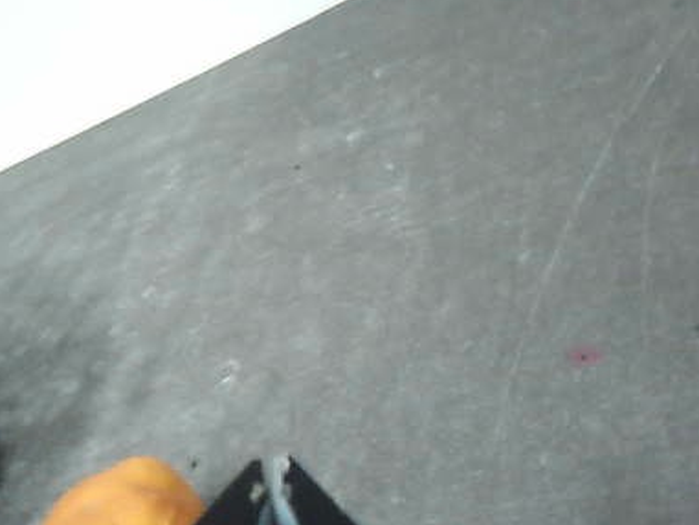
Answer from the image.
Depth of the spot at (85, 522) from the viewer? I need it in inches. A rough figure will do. 9
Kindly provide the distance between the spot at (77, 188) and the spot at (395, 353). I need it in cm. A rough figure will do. 44
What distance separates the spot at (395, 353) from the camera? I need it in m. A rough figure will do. 0.33
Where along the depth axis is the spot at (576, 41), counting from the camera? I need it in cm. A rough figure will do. 48
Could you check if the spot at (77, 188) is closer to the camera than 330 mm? No
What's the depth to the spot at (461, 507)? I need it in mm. 261
